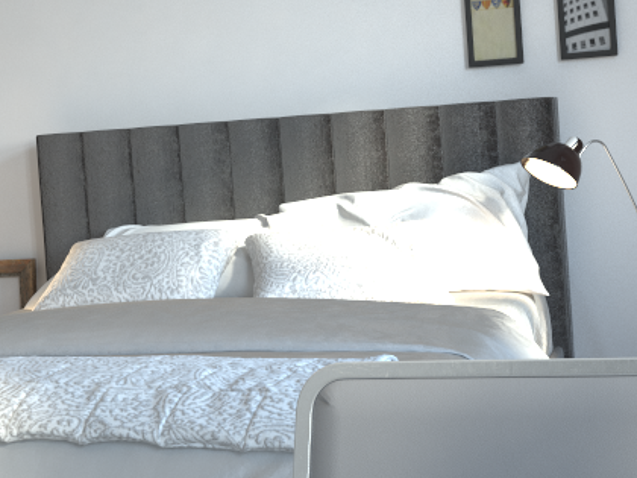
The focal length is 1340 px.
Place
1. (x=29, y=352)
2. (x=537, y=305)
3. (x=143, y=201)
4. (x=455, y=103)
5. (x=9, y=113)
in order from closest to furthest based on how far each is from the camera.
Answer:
(x=29, y=352) < (x=537, y=305) < (x=455, y=103) < (x=143, y=201) < (x=9, y=113)

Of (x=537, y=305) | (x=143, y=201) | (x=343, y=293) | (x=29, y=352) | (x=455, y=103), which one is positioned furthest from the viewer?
(x=143, y=201)

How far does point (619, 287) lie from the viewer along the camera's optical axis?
4.06m

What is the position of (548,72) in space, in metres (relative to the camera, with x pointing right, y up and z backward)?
(0.69, 0.50, -4.06)

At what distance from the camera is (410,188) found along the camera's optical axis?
3.91 m

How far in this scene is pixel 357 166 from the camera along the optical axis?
408cm

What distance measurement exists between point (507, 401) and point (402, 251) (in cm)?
241

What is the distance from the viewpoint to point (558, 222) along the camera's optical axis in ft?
12.9

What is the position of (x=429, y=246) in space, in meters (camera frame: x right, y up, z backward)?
(0.30, -0.02, -3.61)

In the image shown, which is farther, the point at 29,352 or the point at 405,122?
the point at 405,122

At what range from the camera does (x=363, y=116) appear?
4055 mm

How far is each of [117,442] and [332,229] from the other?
1.59 metres

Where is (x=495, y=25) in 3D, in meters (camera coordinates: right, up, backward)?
(0.54, 0.65, -4.07)

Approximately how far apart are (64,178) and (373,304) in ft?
5.15

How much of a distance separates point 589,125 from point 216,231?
118 centimetres

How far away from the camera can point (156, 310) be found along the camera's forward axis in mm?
3087

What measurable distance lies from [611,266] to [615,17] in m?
0.74

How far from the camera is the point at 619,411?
3.66 feet

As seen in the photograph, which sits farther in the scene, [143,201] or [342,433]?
[143,201]

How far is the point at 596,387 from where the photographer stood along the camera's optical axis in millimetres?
1128

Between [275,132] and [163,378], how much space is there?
1.94 metres

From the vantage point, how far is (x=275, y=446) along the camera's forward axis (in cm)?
207

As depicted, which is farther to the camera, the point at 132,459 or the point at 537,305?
the point at 537,305
